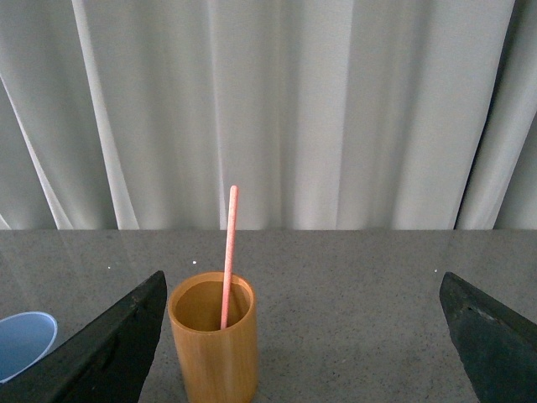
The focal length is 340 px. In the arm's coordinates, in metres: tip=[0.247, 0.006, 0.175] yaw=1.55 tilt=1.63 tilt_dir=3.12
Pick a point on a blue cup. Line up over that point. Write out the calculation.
Blue cup: pixel (28, 333)
Going straight down, the gripper lands: below the picture
Offset right in the picture ~ -0.254 m
Offset up in the picture ~ 0.157 m
Picture right, in the arm's axes = (cos(yaw), sin(yaw)) = (cos(1.55), sin(1.55)) = (0.021, 1.000)
Picture up, in the arm's axes = (-sin(yaw), cos(yaw)) = (-1.000, 0.021)
Move = offset right * picture right + offset up * picture up = -0.254 * (0.021, 1.000) + 0.157 * (-1.000, 0.021) = (-0.162, -0.251) m
Goal = tip + move = (0.247, 0.006) + (-0.162, -0.251) = (0.085, -0.245) m
Length of the move = sqrt((-0.162)**2 + (-0.251)**2) = 0.299 m
Lined up before the move (within 0.02 m)? 0.299 >= 0.02, so no
